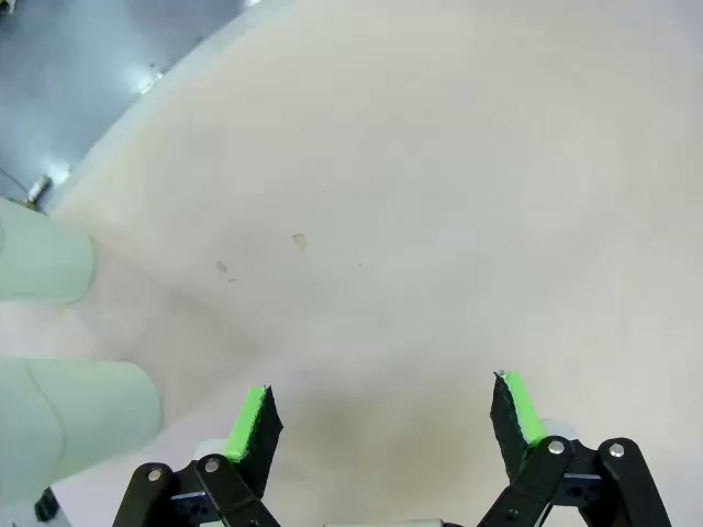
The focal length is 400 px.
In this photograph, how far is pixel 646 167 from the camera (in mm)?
225

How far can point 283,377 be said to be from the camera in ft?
0.834

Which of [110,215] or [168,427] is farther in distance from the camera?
[110,215]

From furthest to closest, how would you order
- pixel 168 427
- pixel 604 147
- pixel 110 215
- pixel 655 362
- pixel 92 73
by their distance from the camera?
pixel 92 73, pixel 110 215, pixel 168 427, pixel 604 147, pixel 655 362

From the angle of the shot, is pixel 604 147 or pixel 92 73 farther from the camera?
pixel 92 73

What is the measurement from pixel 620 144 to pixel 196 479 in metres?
0.309

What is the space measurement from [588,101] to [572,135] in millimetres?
36

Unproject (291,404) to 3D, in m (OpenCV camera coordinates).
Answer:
(-0.041, 0.088, 0.251)

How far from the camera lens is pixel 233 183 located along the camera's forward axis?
280mm

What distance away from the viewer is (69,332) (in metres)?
0.296

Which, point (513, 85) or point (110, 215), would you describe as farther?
point (110, 215)

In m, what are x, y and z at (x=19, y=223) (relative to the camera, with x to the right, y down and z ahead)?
(-0.239, -0.034, 0.210)

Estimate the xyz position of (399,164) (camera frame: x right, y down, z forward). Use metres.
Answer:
(0.030, -0.071, 0.259)

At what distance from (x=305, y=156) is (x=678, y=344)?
0.297m

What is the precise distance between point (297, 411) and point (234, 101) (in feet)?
0.787

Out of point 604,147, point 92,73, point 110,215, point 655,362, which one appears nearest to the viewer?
point 655,362

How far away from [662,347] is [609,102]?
0.181 m

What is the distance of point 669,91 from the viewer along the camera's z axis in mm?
226

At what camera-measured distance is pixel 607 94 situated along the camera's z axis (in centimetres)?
23.6

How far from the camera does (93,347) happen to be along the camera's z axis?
28.8 centimetres

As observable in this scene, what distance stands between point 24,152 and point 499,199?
7.743ft

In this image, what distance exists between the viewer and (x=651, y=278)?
0.710 ft

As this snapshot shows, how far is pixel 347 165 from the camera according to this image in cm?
26.5
